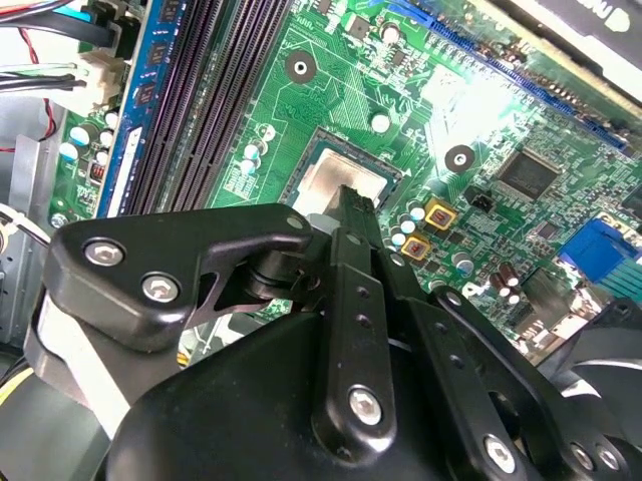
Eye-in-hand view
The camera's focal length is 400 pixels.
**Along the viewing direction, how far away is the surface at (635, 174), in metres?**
0.166

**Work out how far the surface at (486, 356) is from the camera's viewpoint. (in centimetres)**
10.4

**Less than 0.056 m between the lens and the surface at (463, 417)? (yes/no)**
No.

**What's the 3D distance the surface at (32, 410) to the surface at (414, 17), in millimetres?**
282

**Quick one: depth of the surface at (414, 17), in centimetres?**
13.0

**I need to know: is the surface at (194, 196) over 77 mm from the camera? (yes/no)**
Yes.

